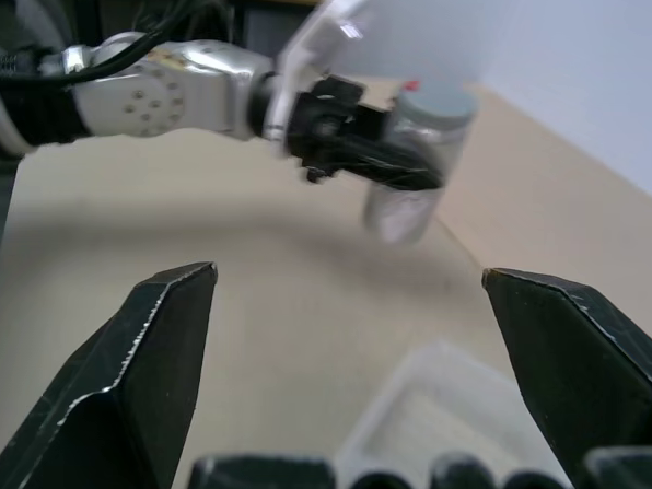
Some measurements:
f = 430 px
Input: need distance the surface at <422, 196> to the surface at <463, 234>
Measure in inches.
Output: 6.7
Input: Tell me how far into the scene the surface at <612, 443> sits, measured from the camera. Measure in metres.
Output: 0.065
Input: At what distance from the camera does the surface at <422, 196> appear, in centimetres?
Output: 28.7
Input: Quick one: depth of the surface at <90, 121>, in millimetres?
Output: 285
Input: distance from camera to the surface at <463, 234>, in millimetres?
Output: 439
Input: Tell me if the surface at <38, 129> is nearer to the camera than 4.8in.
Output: No.
